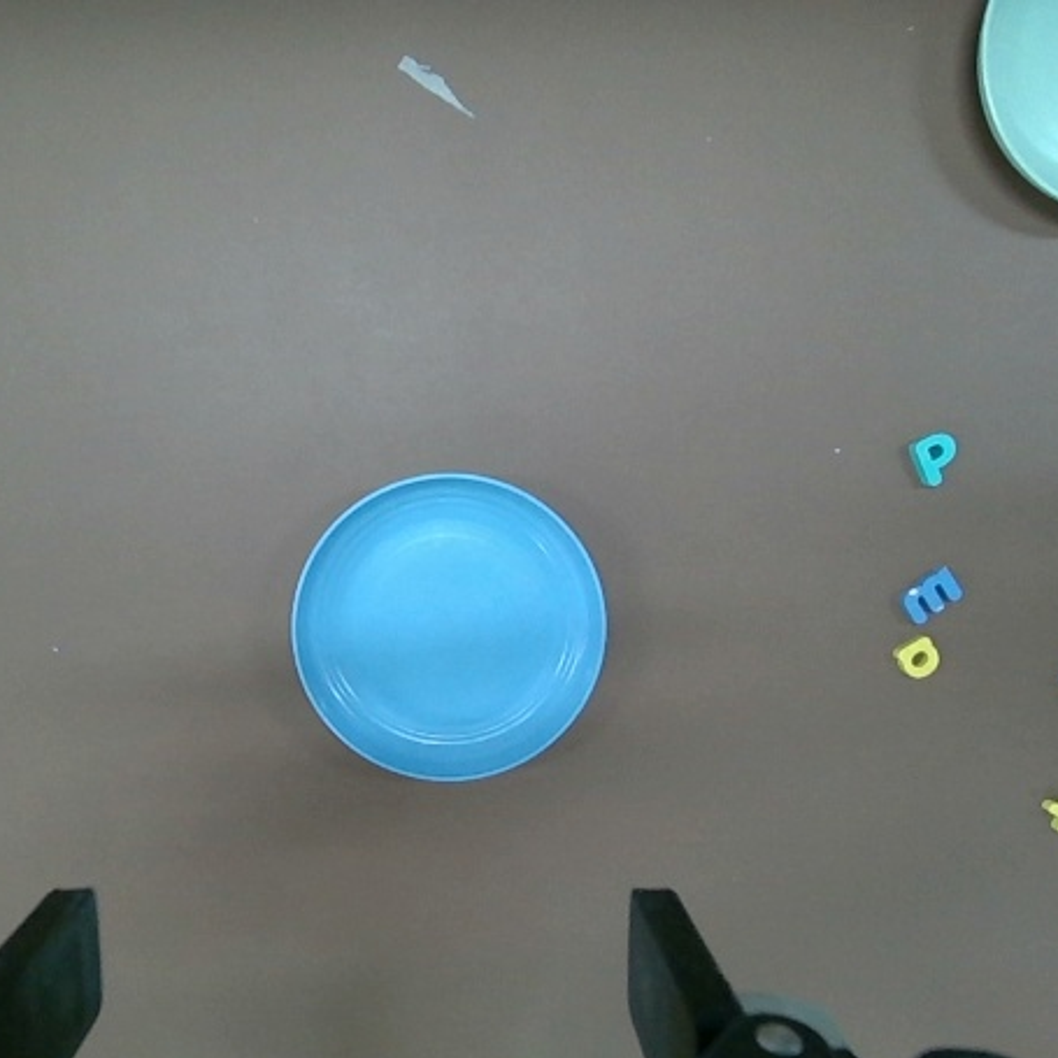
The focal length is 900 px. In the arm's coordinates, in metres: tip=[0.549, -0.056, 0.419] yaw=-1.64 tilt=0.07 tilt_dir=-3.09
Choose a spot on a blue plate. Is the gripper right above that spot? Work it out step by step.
Blue plate: pixel (449, 615)
Spot straight below the gripper: (401, 562)
Gap right in the image ≈ 0.030 m
Gap up in the image ≈ -0.035 m
Image right, in the arm's axes = (cos(yaw), sin(yaw)) = (cos(-1.64), sin(-1.64)) = (-0.069, -0.998)
Image up, in the arm's axes = (-sin(yaw), cos(yaw)) = (0.998, -0.069)
Move = gap right × image right + gap up × image up = 0.030 × (-0.069, -0.998) + (-0.035) × (0.998, -0.069) = (-0.037, -0.028) m
Target = tip + move = (0.549, -0.056) + (-0.037, -0.028) = (0.512, -0.084) m
Distance to move = √((-0.037)² + (-0.028)²) = 0.046 m
Lined up (within 0.02 m)? 0.046 ≥ 0.02, so no
